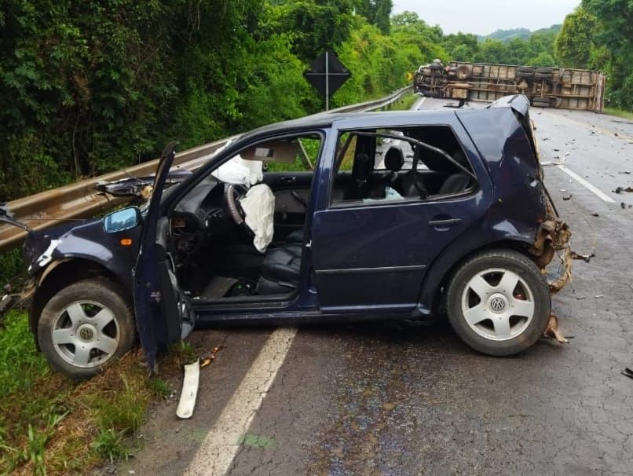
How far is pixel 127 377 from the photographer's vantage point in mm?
3709

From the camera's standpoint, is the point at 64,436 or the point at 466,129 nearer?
the point at 64,436

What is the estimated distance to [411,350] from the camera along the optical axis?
13.6ft

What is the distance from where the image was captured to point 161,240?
12.1 ft

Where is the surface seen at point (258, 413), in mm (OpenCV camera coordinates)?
(-328, 998, 3404)

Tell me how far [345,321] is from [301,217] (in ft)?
5.26

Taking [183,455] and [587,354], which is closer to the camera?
[183,455]

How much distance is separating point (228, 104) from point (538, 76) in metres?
23.7

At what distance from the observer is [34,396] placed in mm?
3750

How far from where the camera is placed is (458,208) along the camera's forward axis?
3.94 m

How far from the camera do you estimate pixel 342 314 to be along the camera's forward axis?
4.17 m

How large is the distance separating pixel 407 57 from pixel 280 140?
50649 mm

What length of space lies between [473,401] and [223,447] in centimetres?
144

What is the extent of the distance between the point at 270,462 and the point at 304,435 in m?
0.28

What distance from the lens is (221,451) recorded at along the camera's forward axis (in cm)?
306

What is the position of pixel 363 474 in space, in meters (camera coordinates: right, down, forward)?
(0.22, 1.13, 2.86)

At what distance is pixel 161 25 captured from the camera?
9578mm

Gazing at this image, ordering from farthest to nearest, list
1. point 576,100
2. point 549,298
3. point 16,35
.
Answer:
point 576,100, point 16,35, point 549,298

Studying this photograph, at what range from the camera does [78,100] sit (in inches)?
320

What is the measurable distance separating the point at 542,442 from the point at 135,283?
238 cm

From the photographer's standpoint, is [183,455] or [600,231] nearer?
[183,455]

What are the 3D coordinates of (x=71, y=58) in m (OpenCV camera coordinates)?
(-3.06, -2.25, 7.50)

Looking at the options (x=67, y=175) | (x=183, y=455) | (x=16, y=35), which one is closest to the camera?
(x=183, y=455)
